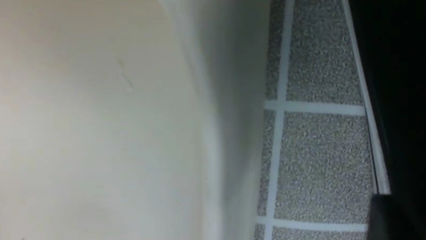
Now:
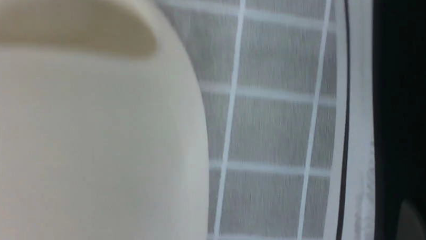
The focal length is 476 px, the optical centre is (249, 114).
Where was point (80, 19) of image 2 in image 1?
out of view
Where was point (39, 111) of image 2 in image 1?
out of view
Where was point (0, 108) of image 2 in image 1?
out of view
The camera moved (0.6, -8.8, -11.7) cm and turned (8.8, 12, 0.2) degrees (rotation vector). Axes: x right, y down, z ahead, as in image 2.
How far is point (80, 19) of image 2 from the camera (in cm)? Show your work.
In image 1: out of view, so can't triangulate
Depth by eye ≈ 21.4 cm
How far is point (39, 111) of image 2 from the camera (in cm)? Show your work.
In image 1: out of view, so can't triangulate
Depth by eye ≈ 17.9 cm
